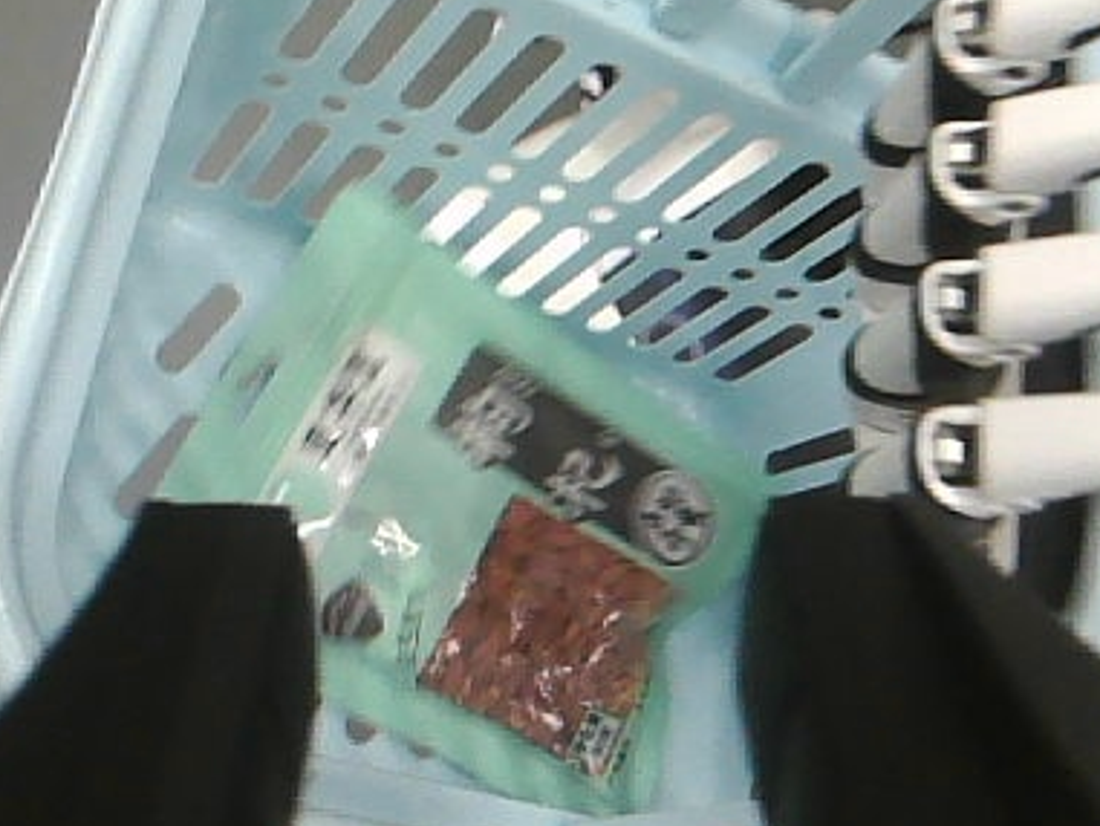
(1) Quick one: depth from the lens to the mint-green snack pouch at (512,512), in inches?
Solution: I'd estimate 17.1 inches.
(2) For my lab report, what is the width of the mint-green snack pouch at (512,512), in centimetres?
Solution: The mint-green snack pouch at (512,512): about 17.0 centimetres.
